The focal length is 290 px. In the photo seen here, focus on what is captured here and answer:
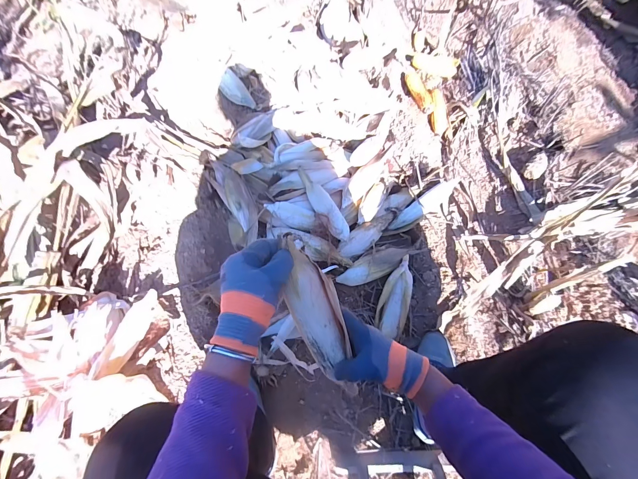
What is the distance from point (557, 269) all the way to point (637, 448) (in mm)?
551

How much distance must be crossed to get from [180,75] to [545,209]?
126.9 cm

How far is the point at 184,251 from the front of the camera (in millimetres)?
761

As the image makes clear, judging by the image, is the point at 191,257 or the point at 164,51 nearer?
the point at 191,257

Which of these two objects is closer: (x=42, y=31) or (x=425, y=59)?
(x=425, y=59)

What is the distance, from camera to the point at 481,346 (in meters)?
0.738

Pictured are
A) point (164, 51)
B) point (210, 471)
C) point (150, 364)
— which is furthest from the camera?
point (164, 51)

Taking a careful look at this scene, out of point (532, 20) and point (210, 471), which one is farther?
point (532, 20)

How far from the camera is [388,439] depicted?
2.277 feet

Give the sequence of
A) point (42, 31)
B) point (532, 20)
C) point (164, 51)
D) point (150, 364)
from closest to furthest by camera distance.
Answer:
1. point (150, 364)
2. point (532, 20)
3. point (164, 51)
4. point (42, 31)

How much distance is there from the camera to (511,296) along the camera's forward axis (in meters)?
0.778

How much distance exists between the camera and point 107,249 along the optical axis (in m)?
0.884

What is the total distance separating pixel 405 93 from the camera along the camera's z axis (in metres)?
1.020

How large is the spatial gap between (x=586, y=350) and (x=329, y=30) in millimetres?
1247

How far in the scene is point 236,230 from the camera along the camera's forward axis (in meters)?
0.792

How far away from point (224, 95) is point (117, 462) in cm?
104.8

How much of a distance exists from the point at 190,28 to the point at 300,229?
3.066 ft

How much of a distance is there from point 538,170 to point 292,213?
70.3 centimetres

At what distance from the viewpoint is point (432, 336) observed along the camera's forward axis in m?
0.740

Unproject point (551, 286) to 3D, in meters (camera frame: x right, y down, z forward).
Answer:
(0.550, 0.111, 0.696)

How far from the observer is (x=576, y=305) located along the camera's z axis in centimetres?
71.9

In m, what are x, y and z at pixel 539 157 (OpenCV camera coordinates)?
(0.623, -0.231, 0.830)

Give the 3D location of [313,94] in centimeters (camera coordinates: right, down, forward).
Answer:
(-2.0, -49.5, 100.3)
